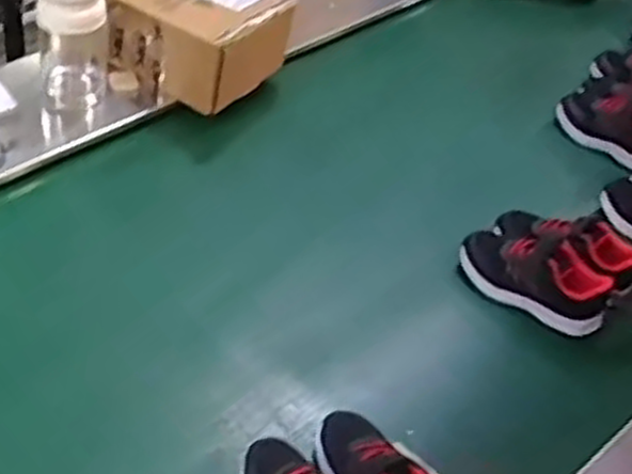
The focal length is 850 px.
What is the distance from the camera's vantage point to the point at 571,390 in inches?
44.03

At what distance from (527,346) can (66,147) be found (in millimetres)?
697

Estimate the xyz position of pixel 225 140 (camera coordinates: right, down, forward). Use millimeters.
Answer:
(-144, -151, 1345)

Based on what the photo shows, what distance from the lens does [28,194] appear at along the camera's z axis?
1199mm

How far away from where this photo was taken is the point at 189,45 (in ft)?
4.185

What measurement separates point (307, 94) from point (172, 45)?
271 millimetres

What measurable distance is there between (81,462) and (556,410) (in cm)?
66.2

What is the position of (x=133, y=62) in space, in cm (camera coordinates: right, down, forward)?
(-28.8, -27.5, 133.5)

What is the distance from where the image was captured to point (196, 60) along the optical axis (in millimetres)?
1283

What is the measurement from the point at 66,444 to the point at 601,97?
39.37 inches

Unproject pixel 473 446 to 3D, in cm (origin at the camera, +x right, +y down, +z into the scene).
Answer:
(19.3, 26.5, 110.4)

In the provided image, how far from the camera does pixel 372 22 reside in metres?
1.662

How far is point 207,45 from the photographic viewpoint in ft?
4.147

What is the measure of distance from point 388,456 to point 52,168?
0.664 m

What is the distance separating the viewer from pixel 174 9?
1317mm

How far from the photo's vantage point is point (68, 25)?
119.6 cm

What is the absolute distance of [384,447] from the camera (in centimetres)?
86.7

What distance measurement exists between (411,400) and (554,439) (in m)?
0.174
